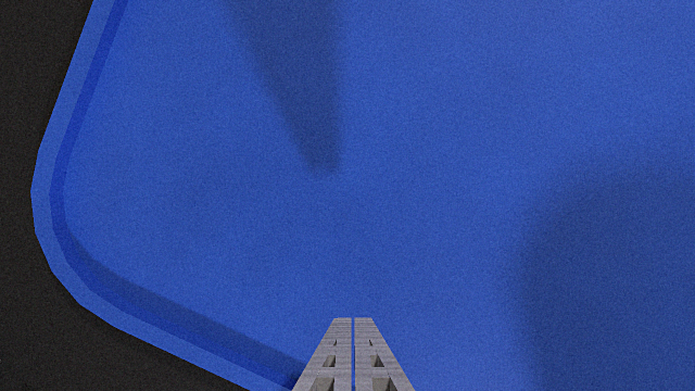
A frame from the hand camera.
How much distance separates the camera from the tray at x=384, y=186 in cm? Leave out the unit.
16.6
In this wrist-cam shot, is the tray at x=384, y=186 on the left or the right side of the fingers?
right
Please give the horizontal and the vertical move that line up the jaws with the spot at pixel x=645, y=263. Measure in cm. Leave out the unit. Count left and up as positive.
[-9.3, 0.6]
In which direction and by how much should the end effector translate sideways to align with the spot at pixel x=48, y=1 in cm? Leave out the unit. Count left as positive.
10.0
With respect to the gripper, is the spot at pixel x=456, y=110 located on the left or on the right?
right
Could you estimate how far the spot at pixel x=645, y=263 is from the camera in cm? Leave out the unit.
16.3
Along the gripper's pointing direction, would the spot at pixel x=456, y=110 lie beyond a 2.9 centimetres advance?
Yes
